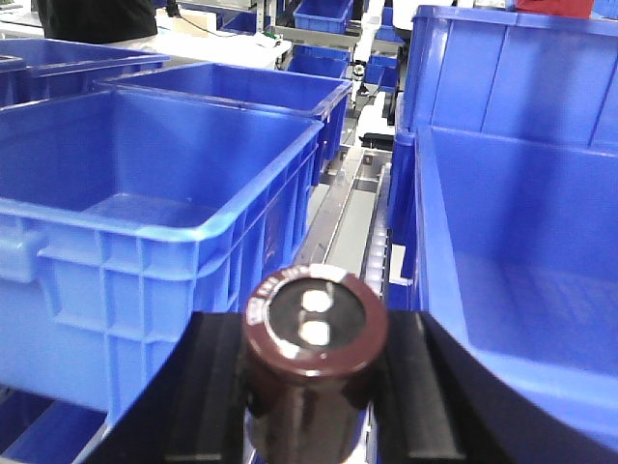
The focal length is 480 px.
[request] From where this photo was taken, how far away is the cylindrical capacitor at pixel <316, 330>?
(a) 19 cm
(b) 10 cm
(c) 7 cm
(d) 14 cm
[reply] (b) 10 cm
[request] How distant is the spot at pixel <575, 302> from the cylindrical capacitor at pixel <316, 330>?
(a) 252 cm
(b) 57 cm
(c) 120 cm
(d) 527 cm
[reply] (b) 57 cm
[request] So how far away from us is the spot at pixel <575, 302> in this picture?
(a) 58 cm
(b) 36 cm
(c) 23 cm
[reply] (a) 58 cm
[request] farther from camera: the spot at pixel <99, 309> or the spot at pixel <248, 324>?
(a) the spot at pixel <248, 324>
(b) the spot at pixel <99, 309>
[reply] (b) the spot at pixel <99, 309>
